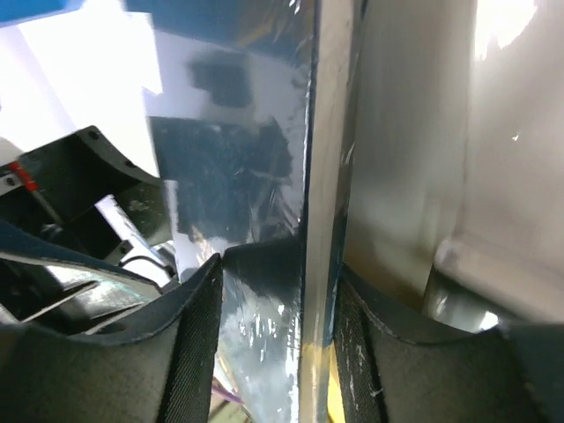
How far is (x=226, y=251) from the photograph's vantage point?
0.153 m

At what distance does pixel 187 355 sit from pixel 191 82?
9.5cm

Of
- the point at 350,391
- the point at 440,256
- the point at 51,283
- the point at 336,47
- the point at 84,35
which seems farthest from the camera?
the point at 84,35

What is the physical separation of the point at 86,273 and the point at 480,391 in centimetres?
18.4

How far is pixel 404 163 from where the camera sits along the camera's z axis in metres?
0.124

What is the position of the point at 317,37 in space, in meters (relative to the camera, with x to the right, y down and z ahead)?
(0.009, -0.040, 0.079)

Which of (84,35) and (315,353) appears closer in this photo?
(315,353)

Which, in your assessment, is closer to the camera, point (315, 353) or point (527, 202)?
point (527, 202)

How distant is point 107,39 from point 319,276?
277mm

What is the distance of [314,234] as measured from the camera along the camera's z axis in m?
0.104

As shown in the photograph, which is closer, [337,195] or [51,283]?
[337,195]

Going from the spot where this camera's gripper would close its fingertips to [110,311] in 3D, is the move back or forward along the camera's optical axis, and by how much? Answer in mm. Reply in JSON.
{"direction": "forward", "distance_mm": 40}

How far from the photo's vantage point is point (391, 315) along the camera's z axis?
0.274ft

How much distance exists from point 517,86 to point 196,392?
0.116m

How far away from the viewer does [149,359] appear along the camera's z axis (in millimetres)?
60

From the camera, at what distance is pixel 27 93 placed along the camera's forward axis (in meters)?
0.541

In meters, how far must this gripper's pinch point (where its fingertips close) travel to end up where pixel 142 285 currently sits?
0.076

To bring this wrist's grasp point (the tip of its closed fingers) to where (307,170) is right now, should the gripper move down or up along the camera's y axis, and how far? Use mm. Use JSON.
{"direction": "up", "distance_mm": 32}

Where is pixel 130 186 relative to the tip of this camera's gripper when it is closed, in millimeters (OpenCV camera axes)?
(-108, -40, 102)

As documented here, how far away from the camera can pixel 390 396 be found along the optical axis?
0.212ft

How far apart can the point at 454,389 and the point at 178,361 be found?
5.6 centimetres

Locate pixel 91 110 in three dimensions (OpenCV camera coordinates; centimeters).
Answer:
(-24.7, -13.3, 44.7)

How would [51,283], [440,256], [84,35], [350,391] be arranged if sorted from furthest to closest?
1. [84,35]
2. [51,283]
3. [440,256]
4. [350,391]

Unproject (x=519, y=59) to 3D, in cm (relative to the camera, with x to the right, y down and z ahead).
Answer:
(5.9, -3.7, 8.4)

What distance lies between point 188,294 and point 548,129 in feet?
0.346

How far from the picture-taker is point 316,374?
5.40 inches

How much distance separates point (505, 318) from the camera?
0.104 meters
